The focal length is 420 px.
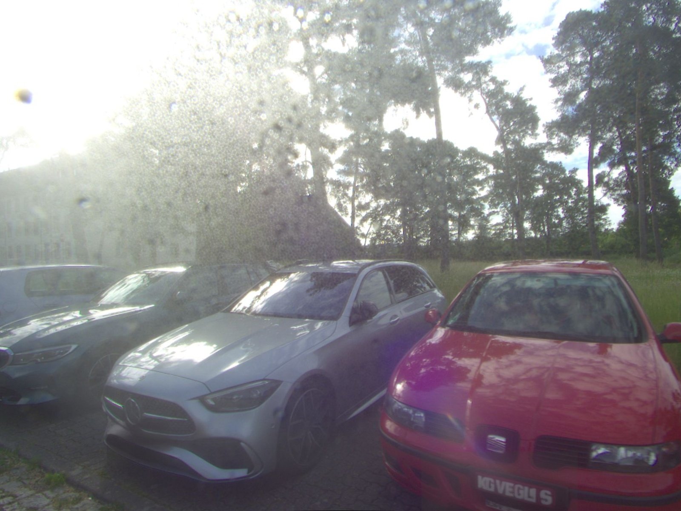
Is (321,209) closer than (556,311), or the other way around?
(556,311)

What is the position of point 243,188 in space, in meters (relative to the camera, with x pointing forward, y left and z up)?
(26.02, 6.03, 3.99)

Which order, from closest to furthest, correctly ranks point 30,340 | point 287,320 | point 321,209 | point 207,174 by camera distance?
point 287,320, point 30,340, point 207,174, point 321,209

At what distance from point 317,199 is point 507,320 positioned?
7804 mm

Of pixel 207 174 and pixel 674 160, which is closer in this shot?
pixel 207 174

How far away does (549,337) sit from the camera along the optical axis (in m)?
4.49

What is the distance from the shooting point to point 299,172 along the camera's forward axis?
35.3ft

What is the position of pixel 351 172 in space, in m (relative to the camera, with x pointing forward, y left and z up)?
(12.37, -0.33, 2.35)

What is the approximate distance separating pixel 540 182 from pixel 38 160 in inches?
1963

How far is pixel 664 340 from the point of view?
280 centimetres

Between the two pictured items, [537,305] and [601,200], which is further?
[601,200]

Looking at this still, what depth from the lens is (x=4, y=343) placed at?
4.13 meters

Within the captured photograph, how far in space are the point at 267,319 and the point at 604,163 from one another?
2028 inches

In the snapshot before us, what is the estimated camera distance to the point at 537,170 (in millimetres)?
50974

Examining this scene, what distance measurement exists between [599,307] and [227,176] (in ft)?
84.6

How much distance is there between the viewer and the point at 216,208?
25022 mm

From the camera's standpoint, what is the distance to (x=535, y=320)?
4.04 m

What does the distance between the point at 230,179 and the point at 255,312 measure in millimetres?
25120

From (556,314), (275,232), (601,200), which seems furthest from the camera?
(601,200)

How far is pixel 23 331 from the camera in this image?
4234 mm

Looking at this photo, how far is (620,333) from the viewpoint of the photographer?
3744 millimetres

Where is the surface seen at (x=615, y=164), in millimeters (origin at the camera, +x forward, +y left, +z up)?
(44537, -29203, 9334)

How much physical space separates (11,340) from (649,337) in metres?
5.47
